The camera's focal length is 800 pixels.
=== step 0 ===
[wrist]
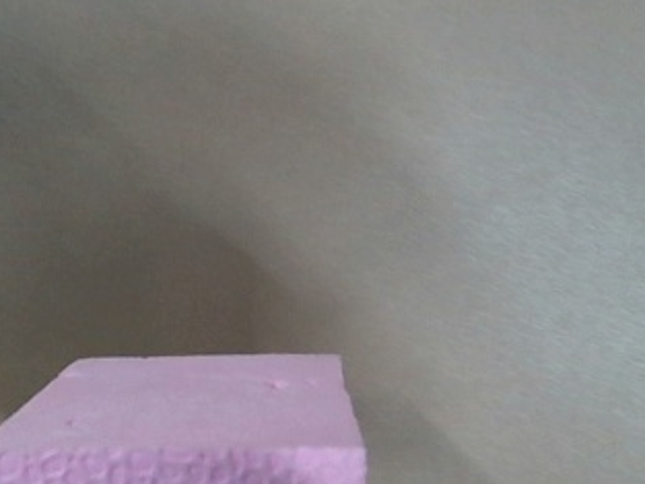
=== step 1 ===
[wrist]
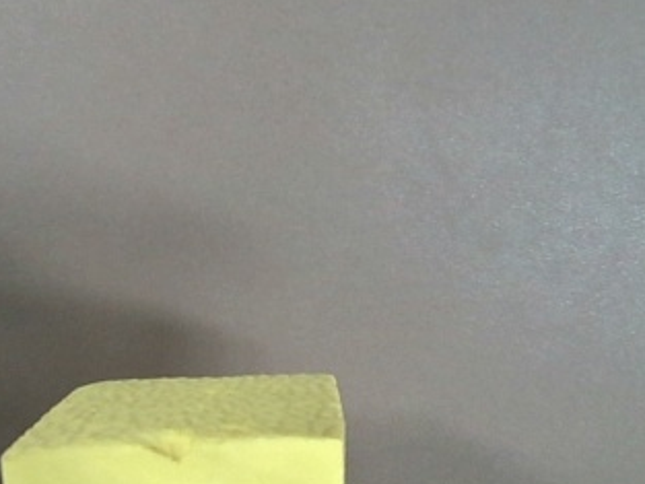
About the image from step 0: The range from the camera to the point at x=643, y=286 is 0.220 metres.
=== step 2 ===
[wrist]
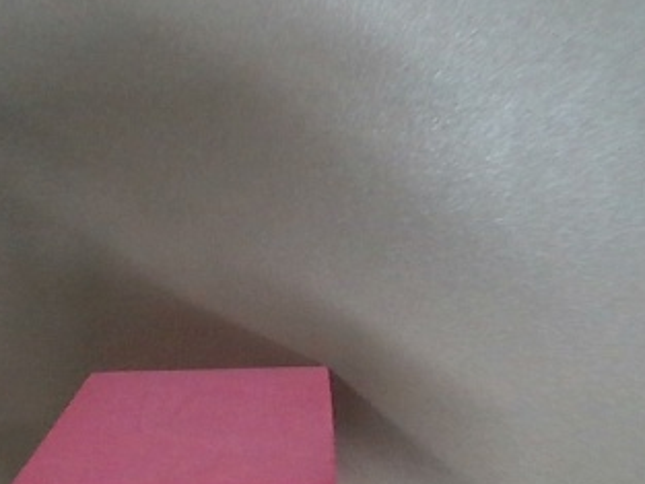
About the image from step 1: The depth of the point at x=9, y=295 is 0.254 metres.
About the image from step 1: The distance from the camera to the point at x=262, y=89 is 0.254 metres.
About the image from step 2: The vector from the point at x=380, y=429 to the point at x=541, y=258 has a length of 0.056 metres.
